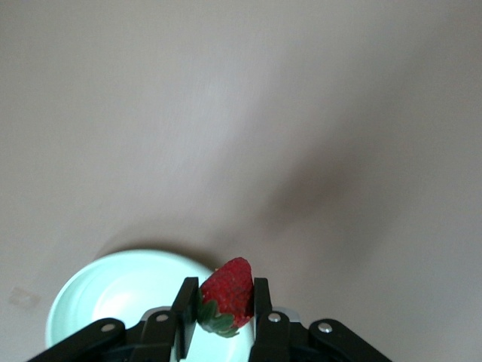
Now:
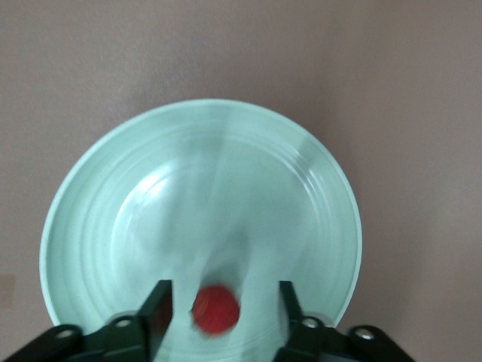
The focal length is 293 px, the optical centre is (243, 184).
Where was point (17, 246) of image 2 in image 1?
[48, 282]
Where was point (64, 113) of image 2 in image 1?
[96, 220]
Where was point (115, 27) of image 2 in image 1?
[141, 181]
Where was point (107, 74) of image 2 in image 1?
[128, 206]
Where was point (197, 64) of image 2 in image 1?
[185, 217]
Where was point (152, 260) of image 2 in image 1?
hidden
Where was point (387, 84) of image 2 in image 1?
[318, 268]
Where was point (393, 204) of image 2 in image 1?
hidden
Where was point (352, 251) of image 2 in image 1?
out of view
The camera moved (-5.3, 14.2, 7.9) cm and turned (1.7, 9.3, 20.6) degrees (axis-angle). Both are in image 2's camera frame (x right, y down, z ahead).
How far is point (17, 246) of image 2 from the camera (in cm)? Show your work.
Same point in image 1: (48, 282)
Lens distortion: small
Without the rotation = (48, 282) rotated by (-1.7, -9.3, -20.6) degrees = (26, 385)
Parallax in y = 385 − 246 = 139 px
Pixels from centre = 385 − 184 = 201 px
Depth = (focal length × move down − pixels from centre × move ahead) ÷ parallax = (293 × 14.2 − 201 × 7.9) ÷ 139 = (4160.6 − 1587.9) ÷ 139 = 2572.7 ÷ 139 = 18.5 cm
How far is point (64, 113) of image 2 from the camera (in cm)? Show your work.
Same point in image 1: (96, 220)
Lens distortion: small
Without the rotation = (96, 220) rotated by (-1.7, -9.3, -20.6) degrees = (57, 296)
Parallax in y = 296 − 113 = 183 px
Pixels from centre = 296 − 184 = 112 px
Depth = (focal length × move down − pixels from centre × move ahead) ÷ parallax = (293 × 14.2 − 112 × 7.9) ÷ 183 = (4160.6 − 884.8) ÷ 183 = 3275.8 ÷ 183 = 17.9 cm
